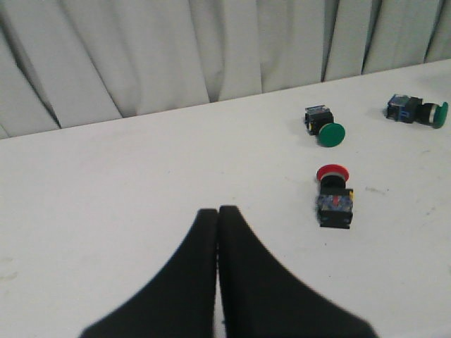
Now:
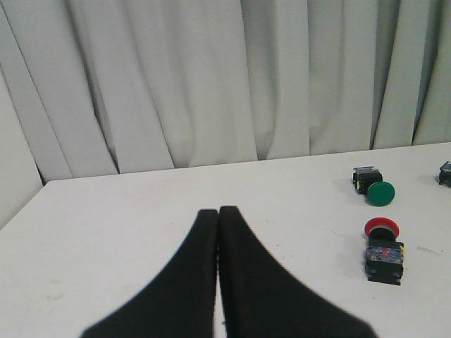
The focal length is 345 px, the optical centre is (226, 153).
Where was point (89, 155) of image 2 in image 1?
[22, 112]
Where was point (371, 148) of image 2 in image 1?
[322, 80]
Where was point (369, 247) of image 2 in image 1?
[321, 196]
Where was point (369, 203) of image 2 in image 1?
[320, 145]
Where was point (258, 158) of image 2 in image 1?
[210, 99]
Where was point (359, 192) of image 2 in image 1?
[310, 133]
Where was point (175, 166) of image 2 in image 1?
[122, 115]
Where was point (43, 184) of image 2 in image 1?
out of view
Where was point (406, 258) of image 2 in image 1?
[355, 202]
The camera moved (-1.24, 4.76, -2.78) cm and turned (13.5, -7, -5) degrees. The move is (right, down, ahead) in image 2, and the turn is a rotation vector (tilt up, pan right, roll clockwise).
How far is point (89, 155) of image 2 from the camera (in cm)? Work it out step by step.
In image 1: (22, 112)
Lens distortion: small
With the camera's turn undone = (22, 112) rotated by (-13.5, 7, 5) degrees = (77, 179)
Shift in y = 179 - 155 = 24 px
Pixels from centre = 179 - 153 = 26 px
Depth = (focal length * move down - pixels from centre * move ahead) / shift = (345 * 4.76 - 26 * (-2.78)) / 24 = (1642.2 - (-72.28)) / 24 = 1714.48 / 24 = 71.4 cm
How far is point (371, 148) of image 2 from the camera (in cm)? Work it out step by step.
In image 1: (322, 80)
Lens distortion: small
With the camera's turn undone = (322, 80) rotated by (-13.5, 7, 5) degrees = (370, 172)
Shift in y = 172 - 148 = 24 px
Pixels from centre = 172 - 153 = 19 px
Depth = (focal length * move down - pixels from centre * move ahead) / shift = (345 * 4.76 - 19 * (-2.78)) / 24 = (1642.2 - (-52.82)) / 24 = 1695.02 / 24 = 70.6 cm
